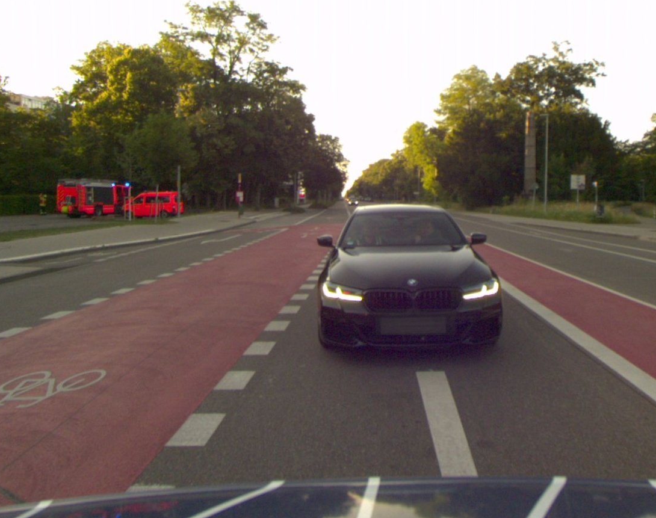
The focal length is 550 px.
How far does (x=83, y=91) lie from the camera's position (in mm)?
68473

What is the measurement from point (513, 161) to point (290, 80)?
28.1 m

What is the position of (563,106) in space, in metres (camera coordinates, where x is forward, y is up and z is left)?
(64.62, 18.96, -29.53)

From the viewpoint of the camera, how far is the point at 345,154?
7803cm

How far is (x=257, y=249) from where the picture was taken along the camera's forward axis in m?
18.4

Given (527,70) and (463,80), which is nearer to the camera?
(527,70)

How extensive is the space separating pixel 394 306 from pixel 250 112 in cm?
5076

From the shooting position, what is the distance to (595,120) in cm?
6023

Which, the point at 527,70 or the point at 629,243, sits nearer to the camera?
the point at 629,243

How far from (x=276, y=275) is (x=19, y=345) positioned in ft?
19.0

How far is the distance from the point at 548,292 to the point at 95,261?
41.3ft

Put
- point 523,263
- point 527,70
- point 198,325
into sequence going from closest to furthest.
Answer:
point 198,325 → point 523,263 → point 527,70

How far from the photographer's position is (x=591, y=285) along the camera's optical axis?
1039cm

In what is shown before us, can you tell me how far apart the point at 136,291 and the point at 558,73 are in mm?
64372

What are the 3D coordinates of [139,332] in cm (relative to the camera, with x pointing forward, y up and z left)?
(742, -91, 237)

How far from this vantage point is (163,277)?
41.5ft

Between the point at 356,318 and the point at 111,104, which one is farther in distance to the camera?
the point at 111,104

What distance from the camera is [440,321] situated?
5152mm

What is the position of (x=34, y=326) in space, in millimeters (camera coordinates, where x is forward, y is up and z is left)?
(8163, -901, 4037)

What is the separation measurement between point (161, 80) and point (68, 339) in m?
56.4

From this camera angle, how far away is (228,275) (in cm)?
1242

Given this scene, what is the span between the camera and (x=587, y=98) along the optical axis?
67912 millimetres

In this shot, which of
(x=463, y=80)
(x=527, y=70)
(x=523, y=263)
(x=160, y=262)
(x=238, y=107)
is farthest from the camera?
(x=463, y=80)
